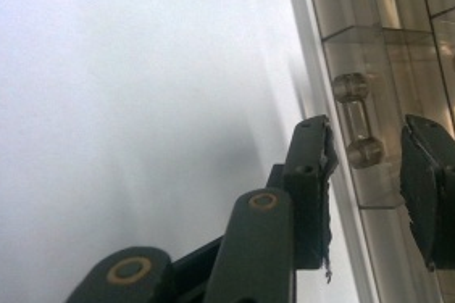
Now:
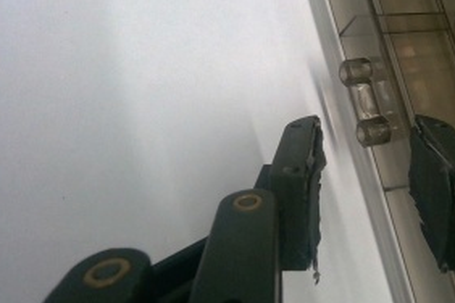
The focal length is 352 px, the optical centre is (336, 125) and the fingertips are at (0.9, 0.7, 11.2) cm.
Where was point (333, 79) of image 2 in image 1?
[313, 88]
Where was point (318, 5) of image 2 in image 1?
[299, 1]
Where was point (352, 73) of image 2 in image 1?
[351, 89]
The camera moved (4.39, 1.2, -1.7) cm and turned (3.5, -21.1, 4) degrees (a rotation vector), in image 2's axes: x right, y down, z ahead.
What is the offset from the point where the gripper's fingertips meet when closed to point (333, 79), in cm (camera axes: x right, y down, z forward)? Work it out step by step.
Same point in image 1: (313, 88)
Lens distortion: small
With the camera's turn undone = (313, 88) rotated by (-3.5, 21.1, -4) degrees = (444, 106)
Shift in x = 444 − 333 = 111 px
Pixels from centre = 444 − 336 = 108 px
Depth = (focal length × move right − pixels from centre × move ahead) ÷ shift = (352 × 4.39 − 108 × (-1.7)) ÷ 111 = (1545.28 − (-183.6)) ÷ 111 = 1728.88 ÷ 111 = 15.6 cm
Right of the camera = (x − centre x) × depth ÷ focal length = (333 − 336) × 15.6 ÷ 352 = -0.1 cm
Down from the camera = (y − centre y) × depth ÷ focal length = (79 − 125) × 15.6 ÷ 352 = -2.0 cm
Offset = (right, down, depth) − fingertips = (-0.1, -2.0, 15.6) − (0.9, 0.7, 11.2) = (-1.0, -2.7, 4.4) cm
Is that point where the fingertips would close? no
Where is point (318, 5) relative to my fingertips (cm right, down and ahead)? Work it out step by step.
Same point in image 1: (299, 1)
Lens distortion: small
With the camera's turn undone = (299, 1) rotated by (-3.5, 21.1, -4) degrees = (422, 20)
Shift in x = 422 − 318 = 104 px
Pixels from centre = 422 − 336 = 86 px
Depth = (focal length × move right − pixels from centre × move ahead) ÷ shift = (352 × 4.39 − 86 × (-1.7)) ÷ 104 = (1545.28 − (-146.2)) ÷ 104 = 1691.48 ÷ 104 = 16.3 cm
Right of the camera = (x − centre x) × depth ÷ focal length = (318 − 336) × 16.3 ÷ 352 = -0.8 cm
Down from the camera = (y − centre y) × depth ÷ focal length = (5 − 125) × 16.3 ÷ 352 = -5.6 cm
Offset = (right, down, depth) − fingertips = (-0.8, -5.6, 16.3) − (0.9, 0.7, 11.2) = (-1.7, -6.3, 5.1) cm
Is that point where the fingertips would close? no
